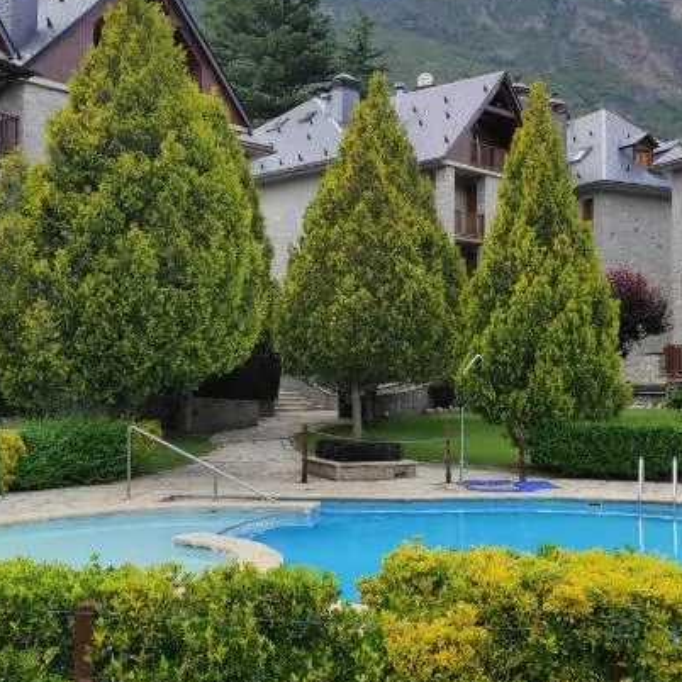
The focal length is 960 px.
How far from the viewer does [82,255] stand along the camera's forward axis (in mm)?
16302

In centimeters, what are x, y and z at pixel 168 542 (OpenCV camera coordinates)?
(-226, 264, 1274)

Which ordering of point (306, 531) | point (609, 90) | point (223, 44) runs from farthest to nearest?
1. point (609, 90)
2. point (223, 44)
3. point (306, 531)

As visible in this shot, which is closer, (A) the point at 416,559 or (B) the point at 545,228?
(A) the point at 416,559

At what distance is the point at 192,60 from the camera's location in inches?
1102

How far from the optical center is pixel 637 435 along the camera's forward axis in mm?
17076

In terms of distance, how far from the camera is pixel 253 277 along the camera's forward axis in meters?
20.6

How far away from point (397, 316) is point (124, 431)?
6828 millimetres

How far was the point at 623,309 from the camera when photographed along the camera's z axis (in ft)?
112

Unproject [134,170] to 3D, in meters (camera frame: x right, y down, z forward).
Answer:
(-3.55, -2.94, 16.57)

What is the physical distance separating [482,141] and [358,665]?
111 ft

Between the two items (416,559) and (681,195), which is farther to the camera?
(681,195)

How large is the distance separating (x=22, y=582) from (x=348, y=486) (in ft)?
37.9

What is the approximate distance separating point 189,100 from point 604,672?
14827 millimetres

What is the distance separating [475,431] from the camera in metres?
26.0

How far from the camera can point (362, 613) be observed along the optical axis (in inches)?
192

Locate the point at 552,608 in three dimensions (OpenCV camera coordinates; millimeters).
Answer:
(1011, 1278, 4616)

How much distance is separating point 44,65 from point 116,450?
1287cm

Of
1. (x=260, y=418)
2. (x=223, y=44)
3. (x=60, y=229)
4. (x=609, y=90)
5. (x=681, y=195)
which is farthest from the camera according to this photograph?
(x=609, y=90)

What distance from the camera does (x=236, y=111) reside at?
3009 cm

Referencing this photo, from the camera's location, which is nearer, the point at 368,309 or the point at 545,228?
the point at 545,228

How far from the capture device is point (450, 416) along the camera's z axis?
29214 millimetres

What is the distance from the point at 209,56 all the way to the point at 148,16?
10.3 m
